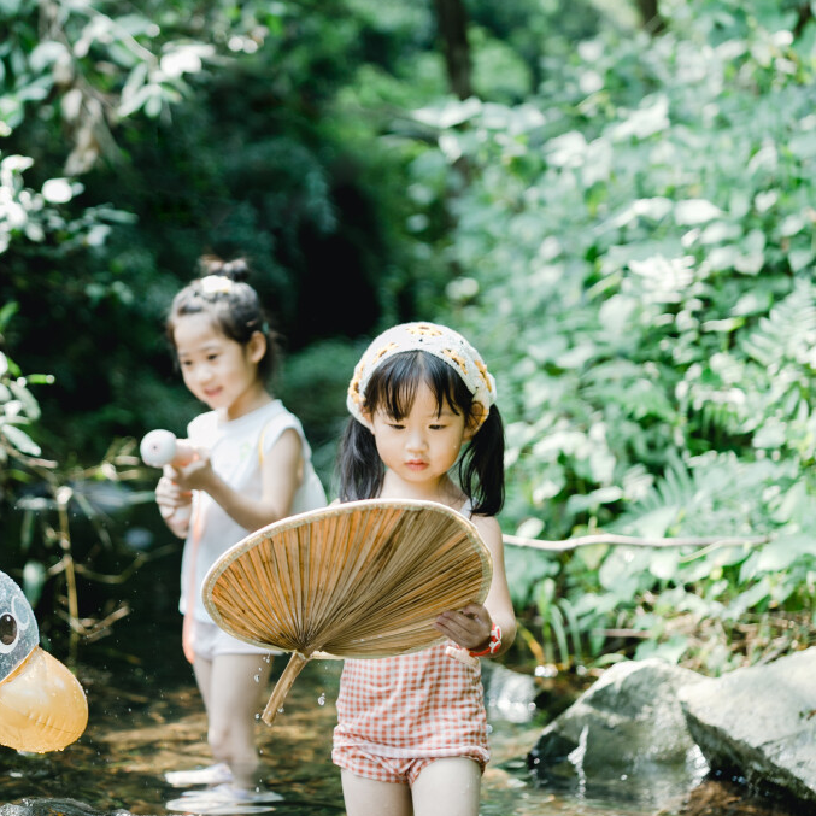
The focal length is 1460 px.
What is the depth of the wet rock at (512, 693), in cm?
520.3
